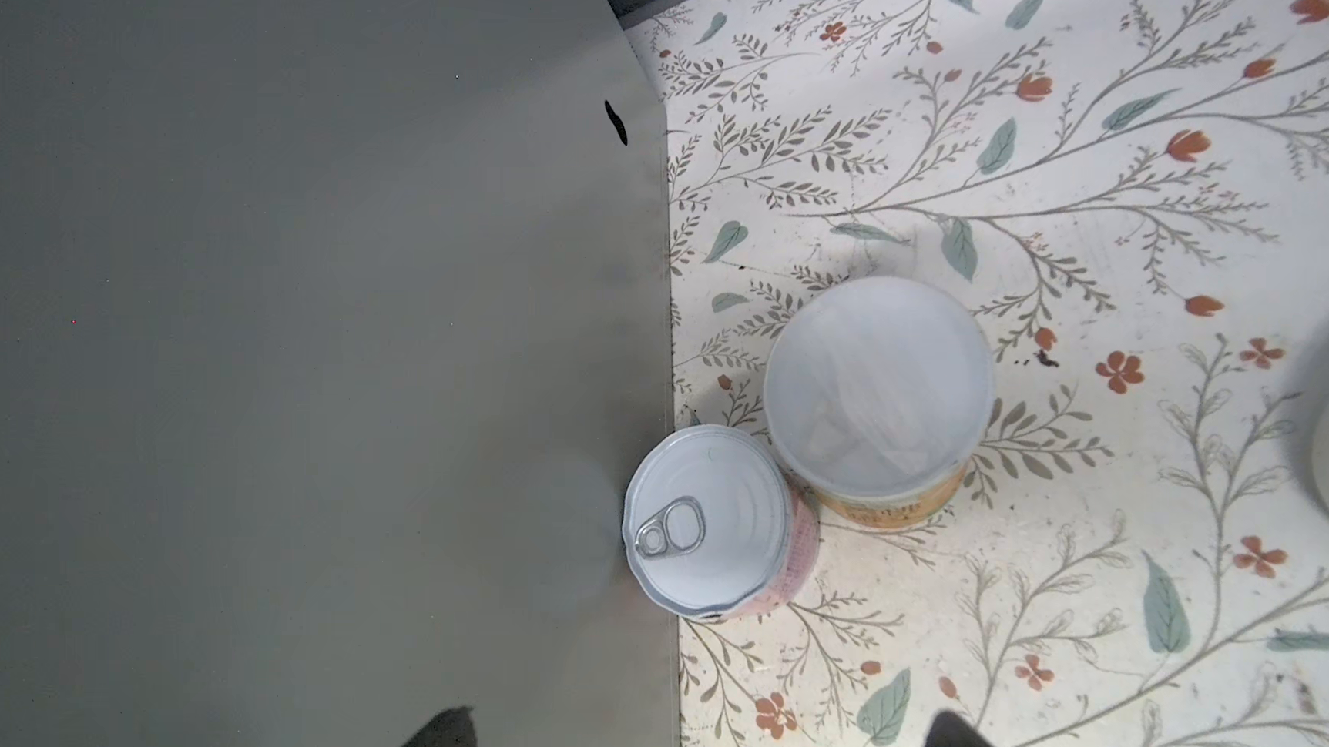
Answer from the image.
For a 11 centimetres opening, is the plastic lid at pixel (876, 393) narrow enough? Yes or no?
Yes.
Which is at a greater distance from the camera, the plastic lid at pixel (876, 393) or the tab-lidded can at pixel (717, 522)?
The tab-lidded can.
